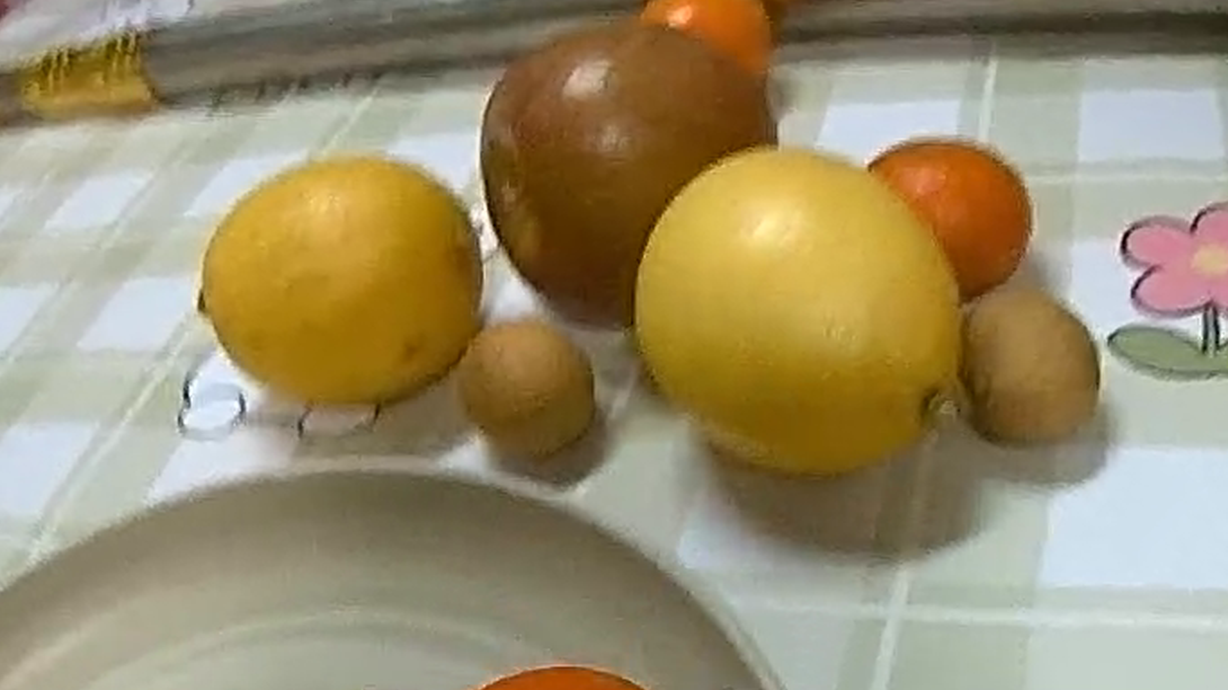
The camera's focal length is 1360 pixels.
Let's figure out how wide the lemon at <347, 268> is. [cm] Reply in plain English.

My estimate is 6.1 cm.

